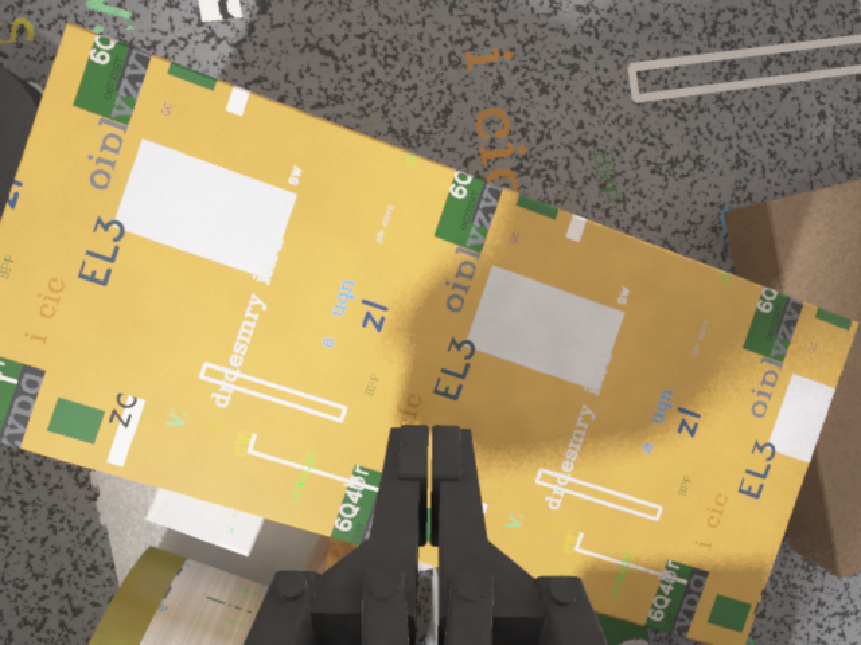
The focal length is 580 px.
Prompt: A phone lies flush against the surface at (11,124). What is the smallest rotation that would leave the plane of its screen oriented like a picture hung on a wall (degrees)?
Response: 90

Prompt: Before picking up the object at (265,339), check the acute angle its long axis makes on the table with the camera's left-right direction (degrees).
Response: 19

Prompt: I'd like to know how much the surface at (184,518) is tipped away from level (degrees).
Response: 0

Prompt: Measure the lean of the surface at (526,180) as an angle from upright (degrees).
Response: 90

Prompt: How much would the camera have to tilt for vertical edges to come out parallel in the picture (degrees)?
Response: 83

